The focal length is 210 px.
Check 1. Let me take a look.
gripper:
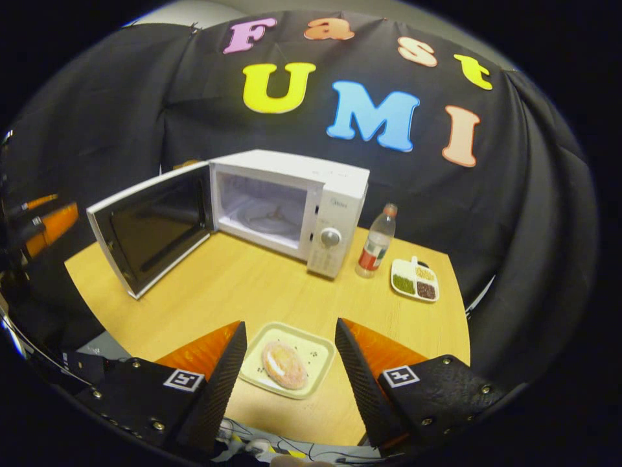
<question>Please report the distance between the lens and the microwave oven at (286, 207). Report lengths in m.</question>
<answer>About 0.608 m from the camera.</answer>
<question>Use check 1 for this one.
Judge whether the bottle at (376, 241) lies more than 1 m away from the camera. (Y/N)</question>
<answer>N</answer>
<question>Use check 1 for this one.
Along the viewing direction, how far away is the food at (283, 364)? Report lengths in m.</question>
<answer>The depth is 0.273 m.</answer>
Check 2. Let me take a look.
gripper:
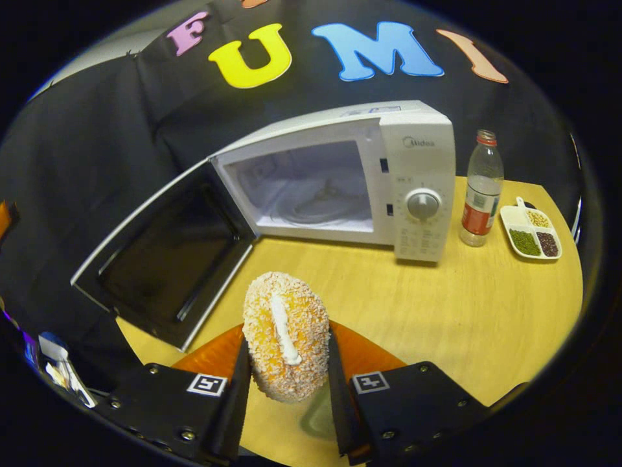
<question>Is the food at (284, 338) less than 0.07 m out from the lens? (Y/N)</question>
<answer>N</answer>
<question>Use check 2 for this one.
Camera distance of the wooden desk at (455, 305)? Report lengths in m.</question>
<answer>It's roughly 0.242 m from the lens.</answer>
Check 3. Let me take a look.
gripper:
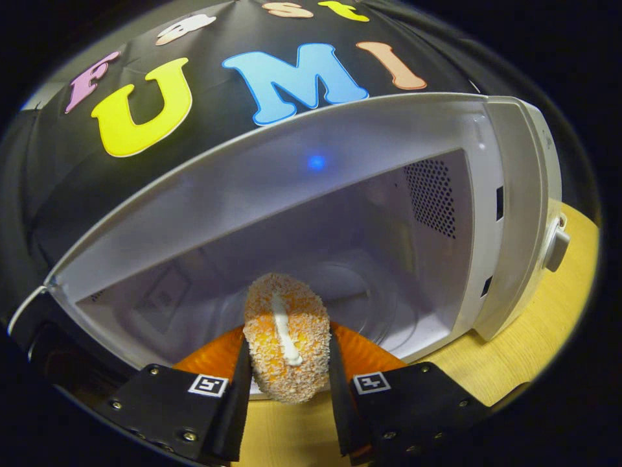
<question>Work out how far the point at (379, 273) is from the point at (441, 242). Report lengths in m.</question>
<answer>0.116 m</answer>
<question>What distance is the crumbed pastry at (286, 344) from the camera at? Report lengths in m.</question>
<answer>About 0.093 m from the camera.</answer>
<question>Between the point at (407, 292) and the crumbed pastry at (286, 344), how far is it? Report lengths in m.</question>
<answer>Approximately 0.161 m.</answer>
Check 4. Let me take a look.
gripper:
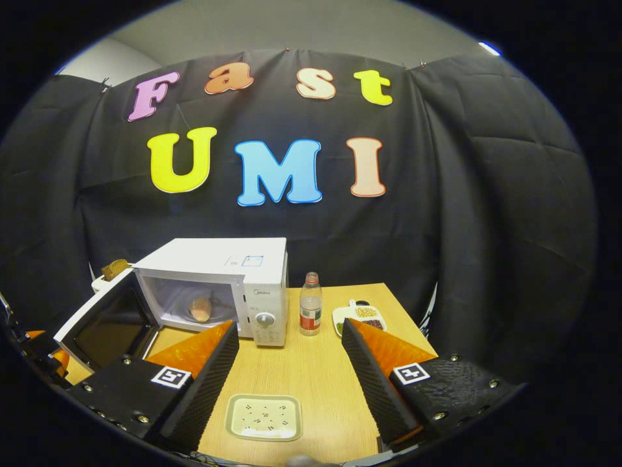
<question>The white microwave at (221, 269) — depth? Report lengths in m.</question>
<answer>It's roughly 0.431 m from the lens.</answer>
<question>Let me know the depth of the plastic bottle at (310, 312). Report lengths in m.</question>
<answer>Somewhere near 0.517 m.</answer>
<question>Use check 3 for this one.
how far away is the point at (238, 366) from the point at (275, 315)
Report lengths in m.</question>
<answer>Close to 0.037 m.</answer>
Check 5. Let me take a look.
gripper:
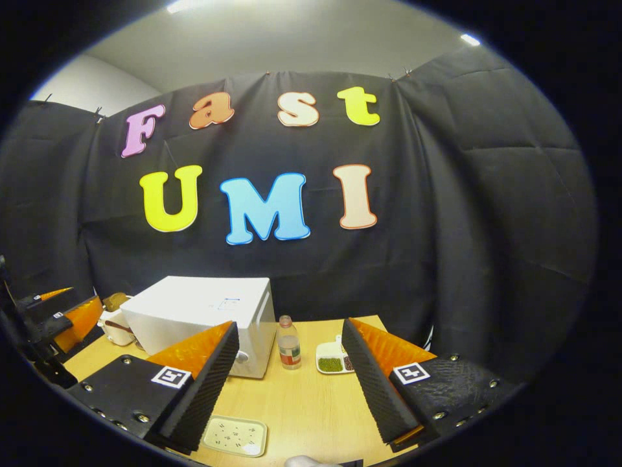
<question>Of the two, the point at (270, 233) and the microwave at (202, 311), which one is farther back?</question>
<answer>the point at (270, 233)</answer>
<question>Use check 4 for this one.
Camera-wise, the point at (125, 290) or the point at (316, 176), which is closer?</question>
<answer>Closer: the point at (125, 290)</answer>
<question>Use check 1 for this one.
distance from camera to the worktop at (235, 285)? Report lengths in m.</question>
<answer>That's 0.436 m.</answer>
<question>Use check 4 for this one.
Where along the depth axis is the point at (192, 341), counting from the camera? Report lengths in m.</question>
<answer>0.095 m or so.</answer>
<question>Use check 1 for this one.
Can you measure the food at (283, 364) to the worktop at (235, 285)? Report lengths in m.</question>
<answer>I'd say 0.235 m.</answer>
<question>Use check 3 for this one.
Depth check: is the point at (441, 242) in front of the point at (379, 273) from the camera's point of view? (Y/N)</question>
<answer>Y</answer>
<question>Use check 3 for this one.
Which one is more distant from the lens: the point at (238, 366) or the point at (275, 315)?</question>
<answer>It's the point at (275, 315).</answer>
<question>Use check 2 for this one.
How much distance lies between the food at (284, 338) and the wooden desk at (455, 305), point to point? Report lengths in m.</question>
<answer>Around 0.280 m.</answer>
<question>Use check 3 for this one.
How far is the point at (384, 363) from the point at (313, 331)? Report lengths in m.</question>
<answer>About 0.044 m, straight-line.</answer>
